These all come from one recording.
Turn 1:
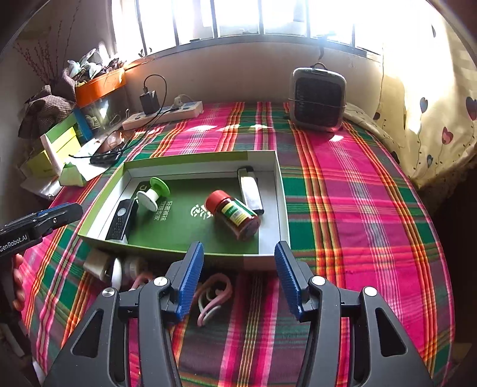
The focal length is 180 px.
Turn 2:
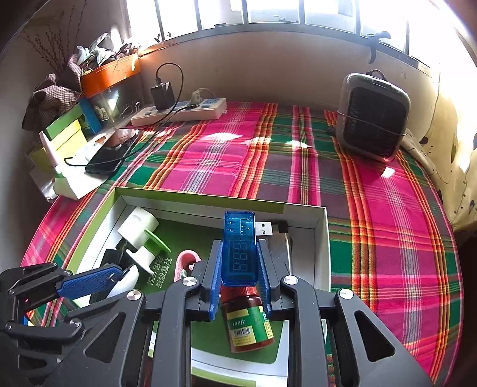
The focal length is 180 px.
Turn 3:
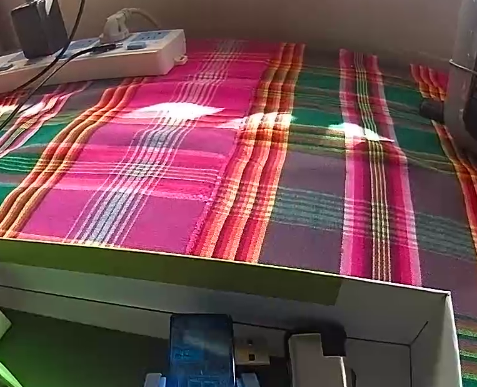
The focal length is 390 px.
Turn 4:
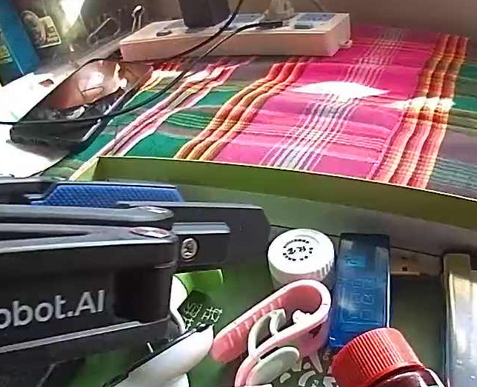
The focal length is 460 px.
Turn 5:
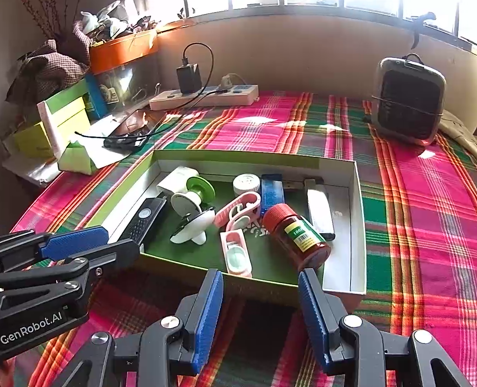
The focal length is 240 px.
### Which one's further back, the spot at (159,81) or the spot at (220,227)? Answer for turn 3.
spot at (159,81)

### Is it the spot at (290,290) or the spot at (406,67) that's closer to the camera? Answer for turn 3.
spot at (290,290)

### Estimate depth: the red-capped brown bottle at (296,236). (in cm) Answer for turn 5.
17.0

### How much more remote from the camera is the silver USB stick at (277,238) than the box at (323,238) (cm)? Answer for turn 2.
2.2

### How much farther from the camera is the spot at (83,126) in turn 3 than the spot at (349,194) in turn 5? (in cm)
3.6

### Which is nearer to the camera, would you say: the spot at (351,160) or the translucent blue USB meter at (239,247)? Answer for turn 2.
translucent blue USB meter at (239,247)

